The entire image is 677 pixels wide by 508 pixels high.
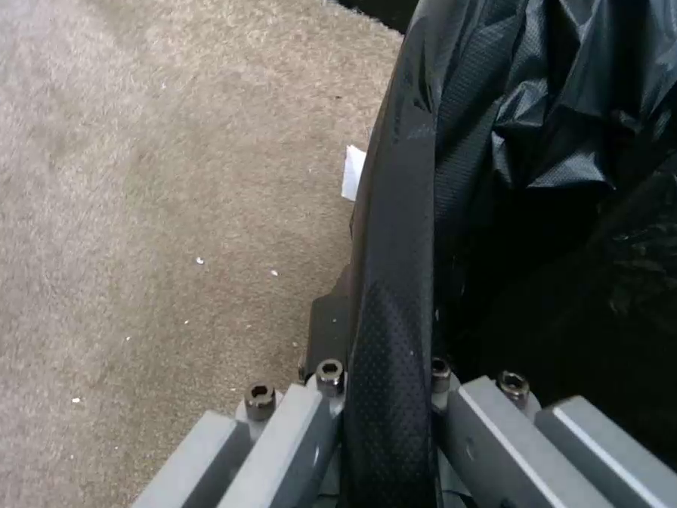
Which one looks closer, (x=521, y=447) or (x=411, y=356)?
(x=521, y=447)

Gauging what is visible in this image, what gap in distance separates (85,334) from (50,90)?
0.603ft

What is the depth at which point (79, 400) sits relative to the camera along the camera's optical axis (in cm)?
28.7

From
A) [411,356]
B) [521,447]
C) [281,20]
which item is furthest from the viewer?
[281,20]

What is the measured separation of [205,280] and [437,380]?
0.278 metres

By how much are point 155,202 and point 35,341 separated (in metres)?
0.126

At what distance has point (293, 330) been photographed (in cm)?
34.7

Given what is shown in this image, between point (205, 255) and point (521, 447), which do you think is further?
point (205, 255)

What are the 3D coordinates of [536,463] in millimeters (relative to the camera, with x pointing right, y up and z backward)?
(39, -31, -71)

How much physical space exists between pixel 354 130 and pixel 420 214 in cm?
33.1

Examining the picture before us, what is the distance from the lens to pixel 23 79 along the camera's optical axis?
34.0 centimetres

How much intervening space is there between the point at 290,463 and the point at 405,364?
0.039 meters

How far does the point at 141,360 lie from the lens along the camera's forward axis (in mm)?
307

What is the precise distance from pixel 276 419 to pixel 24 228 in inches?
13.41

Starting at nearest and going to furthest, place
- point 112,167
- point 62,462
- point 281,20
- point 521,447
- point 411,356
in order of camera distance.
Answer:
1. point 521,447
2. point 411,356
3. point 62,462
4. point 112,167
5. point 281,20

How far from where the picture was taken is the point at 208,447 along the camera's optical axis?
0.082 metres

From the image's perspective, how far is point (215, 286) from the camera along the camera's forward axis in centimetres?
33.8

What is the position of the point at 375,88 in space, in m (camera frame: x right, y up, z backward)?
(0.046, 0.152, -0.451)

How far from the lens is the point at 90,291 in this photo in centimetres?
31.0

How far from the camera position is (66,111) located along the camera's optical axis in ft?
1.124

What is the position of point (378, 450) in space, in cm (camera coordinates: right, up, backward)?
(1.1, -3.9, -9.7)

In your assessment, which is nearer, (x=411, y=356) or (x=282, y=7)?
(x=411, y=356)

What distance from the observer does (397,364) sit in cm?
10.1
